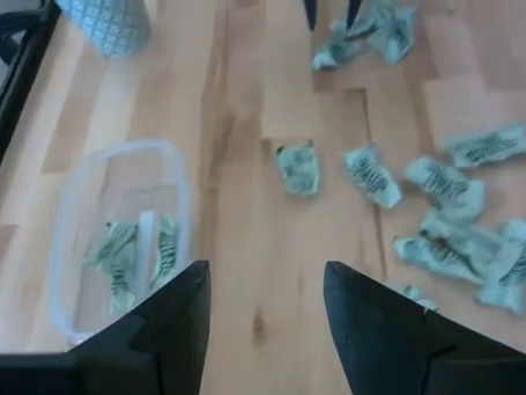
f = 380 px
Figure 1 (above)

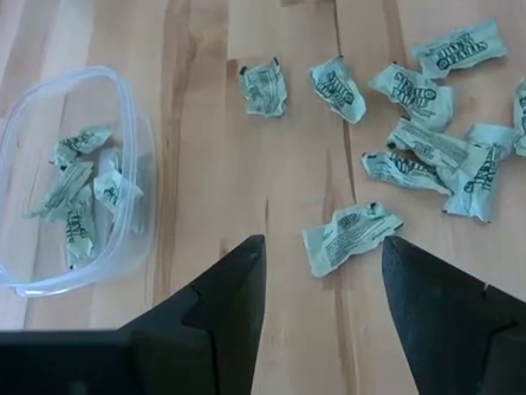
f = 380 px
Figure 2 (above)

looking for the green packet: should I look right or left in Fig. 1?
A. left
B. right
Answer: B.
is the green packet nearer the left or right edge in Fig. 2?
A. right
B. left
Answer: A.
